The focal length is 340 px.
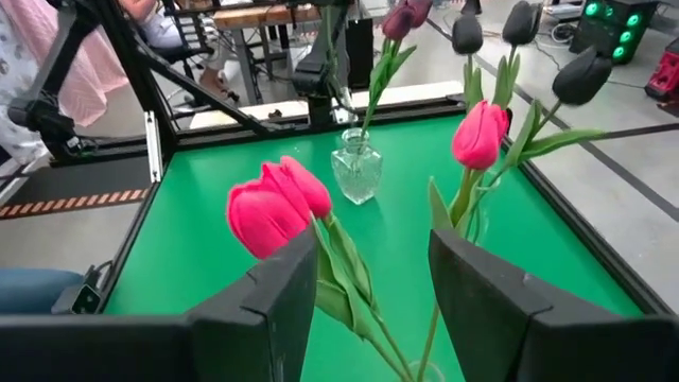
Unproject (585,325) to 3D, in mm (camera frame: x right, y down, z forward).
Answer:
(34, 19, 46)

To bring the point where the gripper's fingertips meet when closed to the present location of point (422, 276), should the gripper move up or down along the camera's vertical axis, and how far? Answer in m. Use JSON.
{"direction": "down", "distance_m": 0.108}

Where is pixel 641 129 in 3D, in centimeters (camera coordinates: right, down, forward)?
(187.4, -35.8, 210.3)

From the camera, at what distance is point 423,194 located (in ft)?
2.047

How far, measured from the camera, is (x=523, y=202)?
1.939 ft

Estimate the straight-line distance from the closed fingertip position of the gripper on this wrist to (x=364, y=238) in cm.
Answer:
45.4

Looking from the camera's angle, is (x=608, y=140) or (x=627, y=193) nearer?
(x=627, y=193)

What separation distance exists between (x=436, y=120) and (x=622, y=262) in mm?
466

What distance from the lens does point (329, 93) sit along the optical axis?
2.537 ft

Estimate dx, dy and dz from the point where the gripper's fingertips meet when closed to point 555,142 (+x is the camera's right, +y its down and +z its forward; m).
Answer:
(0.201, -0.063, 0.223)

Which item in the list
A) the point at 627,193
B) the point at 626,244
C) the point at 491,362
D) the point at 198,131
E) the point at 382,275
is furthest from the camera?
the point at 627,193

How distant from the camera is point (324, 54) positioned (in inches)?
28.77

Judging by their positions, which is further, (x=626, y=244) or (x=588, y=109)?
(x=588, y=109)

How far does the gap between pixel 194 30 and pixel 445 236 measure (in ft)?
7.373

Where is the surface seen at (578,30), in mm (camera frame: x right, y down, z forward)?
(2146, -1404, 3032)

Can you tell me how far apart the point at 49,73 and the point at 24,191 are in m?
2.130

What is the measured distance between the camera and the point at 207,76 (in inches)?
98.83

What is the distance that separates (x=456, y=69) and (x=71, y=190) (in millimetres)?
3055

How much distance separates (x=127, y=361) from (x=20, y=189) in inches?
119.03

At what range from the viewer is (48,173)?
7.770ft

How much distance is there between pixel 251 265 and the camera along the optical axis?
1.743ft

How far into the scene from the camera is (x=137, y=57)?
66.8 centimetres

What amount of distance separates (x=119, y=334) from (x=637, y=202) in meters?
2.202

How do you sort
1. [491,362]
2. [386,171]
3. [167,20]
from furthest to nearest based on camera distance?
[167,20]
[386,171]
[491,362]

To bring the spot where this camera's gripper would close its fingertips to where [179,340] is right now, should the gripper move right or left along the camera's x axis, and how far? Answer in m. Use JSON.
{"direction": "left", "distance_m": 0.027}

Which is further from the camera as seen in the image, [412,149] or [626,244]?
[626,244]

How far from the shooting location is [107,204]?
6.616ft
